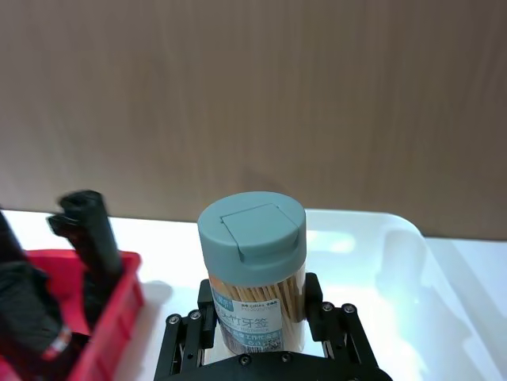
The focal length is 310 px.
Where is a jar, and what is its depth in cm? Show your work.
Pixel: (252, 232)
Opposite edges: (208, 273), (304, 273)
Apparent span = 304 - 208 = 96 px
Actual span ≈ 4.0 cm
Depth = focal length · actual span / apparent span = 310 · 4.0 / 96 = 12.9 cm
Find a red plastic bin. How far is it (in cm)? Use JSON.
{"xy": [96, 365], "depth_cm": 28.1}
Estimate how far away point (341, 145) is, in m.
0.430
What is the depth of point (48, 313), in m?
0.239
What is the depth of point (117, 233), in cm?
53.2
